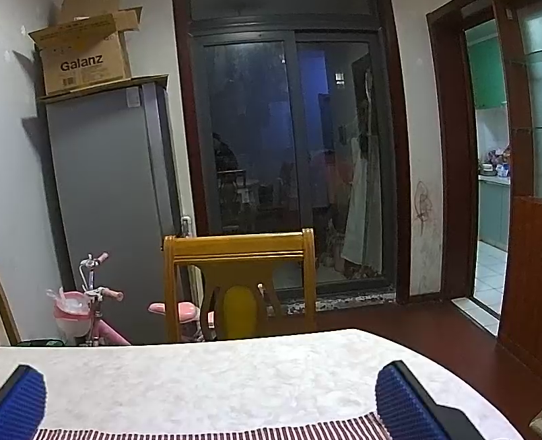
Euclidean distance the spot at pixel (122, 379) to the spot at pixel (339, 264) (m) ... 2.60
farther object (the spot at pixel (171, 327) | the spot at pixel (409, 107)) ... spot at pixel (409, 107)
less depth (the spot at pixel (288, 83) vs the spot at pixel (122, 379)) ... spot at pixel (122, 379)
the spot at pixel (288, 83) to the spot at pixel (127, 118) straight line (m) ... 1.31
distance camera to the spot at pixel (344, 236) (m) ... 3.14
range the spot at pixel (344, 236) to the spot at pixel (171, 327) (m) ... 2.25
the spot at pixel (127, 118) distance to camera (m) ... 1.83
